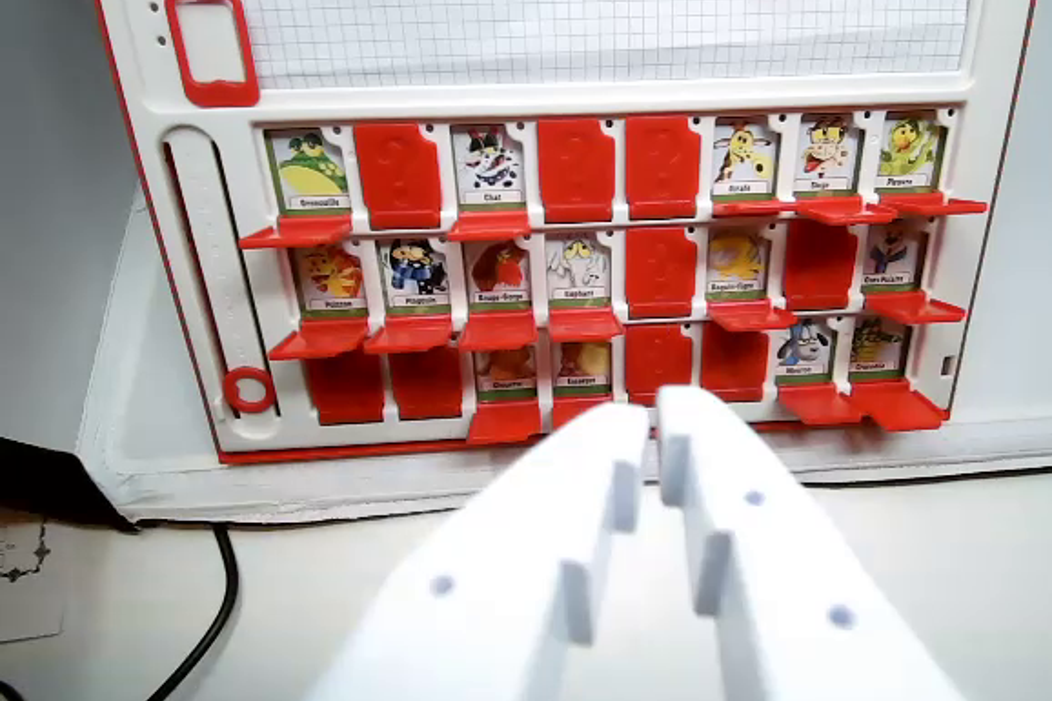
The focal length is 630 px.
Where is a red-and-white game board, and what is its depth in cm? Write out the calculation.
Position in the image: (601, 204)
Endpoints: (150, 195), (987, 195)
Span in pixels = 987 − 150 = 837 px
Actual span ≈ 31.2 cm
Distance = focal length × actual span ÷ span in pixels = 630 × 31.2 ÷ 837 = 23.5 cm
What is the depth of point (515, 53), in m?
0.218
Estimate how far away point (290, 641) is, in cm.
25.7
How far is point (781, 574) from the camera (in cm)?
6.5
